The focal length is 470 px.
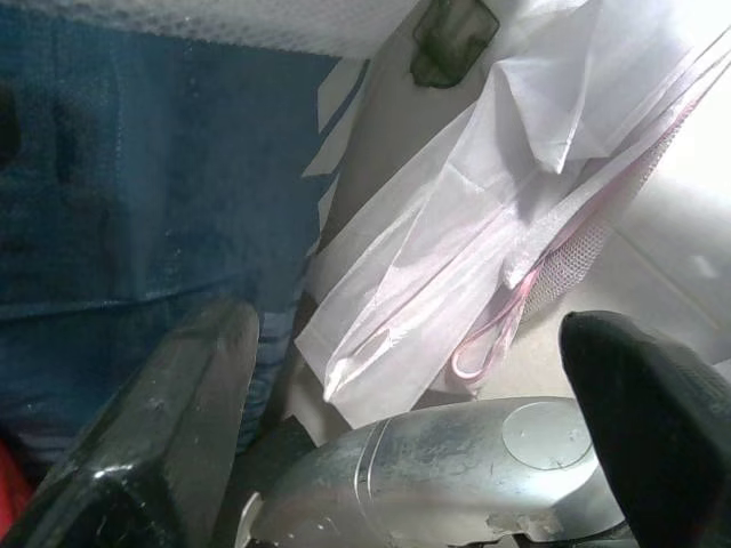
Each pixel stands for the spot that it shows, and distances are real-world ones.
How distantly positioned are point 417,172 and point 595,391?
43.5 cm

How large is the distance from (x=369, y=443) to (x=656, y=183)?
34.2cm

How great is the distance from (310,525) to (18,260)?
0.288 m

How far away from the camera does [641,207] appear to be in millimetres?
433

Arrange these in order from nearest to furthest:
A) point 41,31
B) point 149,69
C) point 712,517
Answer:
point 712,517 → point 41,31 → point 149,69

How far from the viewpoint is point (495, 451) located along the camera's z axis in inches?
11.16

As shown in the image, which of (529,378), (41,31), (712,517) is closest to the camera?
(712,517)

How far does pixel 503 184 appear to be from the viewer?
1.395 ft

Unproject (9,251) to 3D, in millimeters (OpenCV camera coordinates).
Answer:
(-223, -13, 287)

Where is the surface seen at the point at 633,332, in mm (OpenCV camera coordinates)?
(46, 10, 81)

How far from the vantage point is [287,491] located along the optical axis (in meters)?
0.406

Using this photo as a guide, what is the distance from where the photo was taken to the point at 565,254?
46.1 centimetres

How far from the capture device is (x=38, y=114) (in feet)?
0.822

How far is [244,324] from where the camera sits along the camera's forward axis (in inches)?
3.48

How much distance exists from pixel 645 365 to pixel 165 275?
0.379 meters

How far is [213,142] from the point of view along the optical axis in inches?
13.66

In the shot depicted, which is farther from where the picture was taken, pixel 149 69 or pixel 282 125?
pixel 282 125

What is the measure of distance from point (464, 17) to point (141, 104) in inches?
13.16

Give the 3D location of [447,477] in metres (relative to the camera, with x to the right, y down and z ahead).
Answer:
(0.048, 0.129, 0.292)

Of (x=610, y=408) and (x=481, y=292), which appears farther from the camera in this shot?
(x=481, y=292)

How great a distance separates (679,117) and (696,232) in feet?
0.379

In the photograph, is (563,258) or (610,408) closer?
(610,408)

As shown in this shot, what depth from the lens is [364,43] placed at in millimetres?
418
